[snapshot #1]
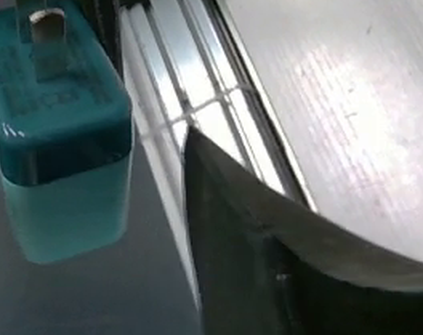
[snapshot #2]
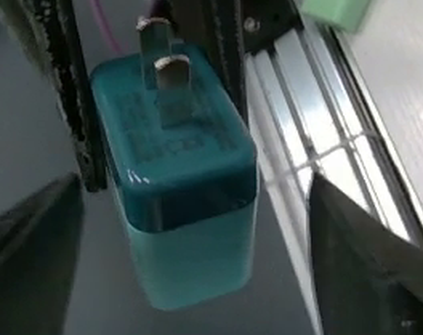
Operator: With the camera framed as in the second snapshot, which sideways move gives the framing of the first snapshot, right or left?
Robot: Right.
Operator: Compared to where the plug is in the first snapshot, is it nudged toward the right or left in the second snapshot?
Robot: Right.
